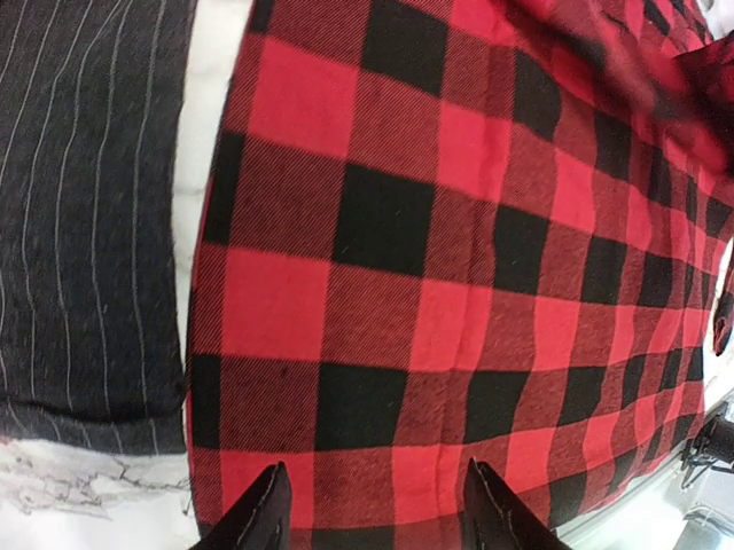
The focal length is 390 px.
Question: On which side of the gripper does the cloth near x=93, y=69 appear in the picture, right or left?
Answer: left

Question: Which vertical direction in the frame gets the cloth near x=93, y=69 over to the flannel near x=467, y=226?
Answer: down

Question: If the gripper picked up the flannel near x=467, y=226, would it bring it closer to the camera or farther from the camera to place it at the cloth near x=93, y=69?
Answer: closer

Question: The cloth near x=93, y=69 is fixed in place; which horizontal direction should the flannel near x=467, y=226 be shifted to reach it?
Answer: left

